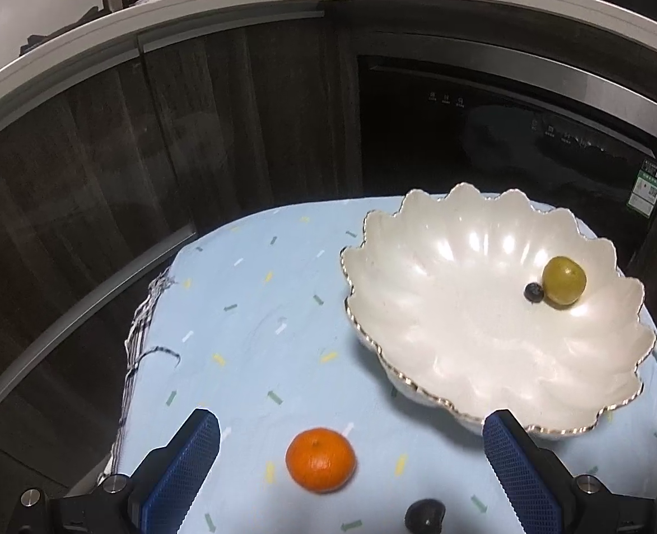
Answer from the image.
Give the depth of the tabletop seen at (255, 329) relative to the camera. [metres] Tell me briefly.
Seen from the camera, the tabletop seen at (255, 329) lies at a depth of 0.320 metres.
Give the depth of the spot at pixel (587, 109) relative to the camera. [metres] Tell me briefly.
Seen from the camera, the spot at pixel (587, 109) lies at a depth of 0.356 metres.
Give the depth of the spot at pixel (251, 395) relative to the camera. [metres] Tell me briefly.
Seen from the camera, the spot at pixel (251, 395) lies at a depth of 0.266 metres.
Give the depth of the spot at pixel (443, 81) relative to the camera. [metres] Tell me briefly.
Seen from the camera, the spot at pixel (443, 81) lies at a depth of 0.512 metres.
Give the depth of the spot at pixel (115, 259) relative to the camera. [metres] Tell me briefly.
Seen from the camera, the spot at pixel (115, 259) lies at a depth of 0.488 metres.
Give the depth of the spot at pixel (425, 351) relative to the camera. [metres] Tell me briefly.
Seen from the camera, the spot at pixel (425, 351) lies at a depth of 0.278 metres.
